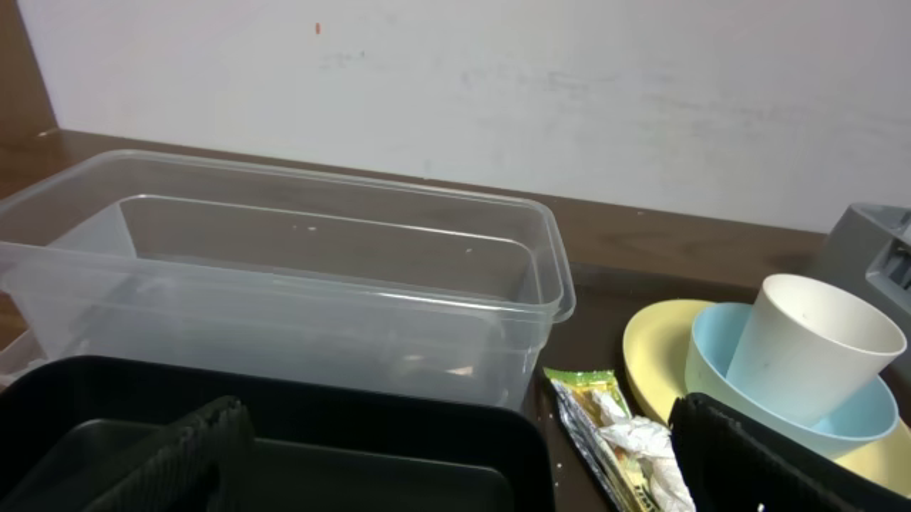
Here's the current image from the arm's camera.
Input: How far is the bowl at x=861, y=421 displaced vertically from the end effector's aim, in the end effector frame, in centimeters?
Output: down 13.6 cm
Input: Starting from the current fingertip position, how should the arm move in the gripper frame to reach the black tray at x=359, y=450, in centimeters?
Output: left 5.6 cm, down 14.2 cm, forward 11.7 cm
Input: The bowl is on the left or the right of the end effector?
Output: right
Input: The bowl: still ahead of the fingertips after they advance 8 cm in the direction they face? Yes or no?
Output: yes
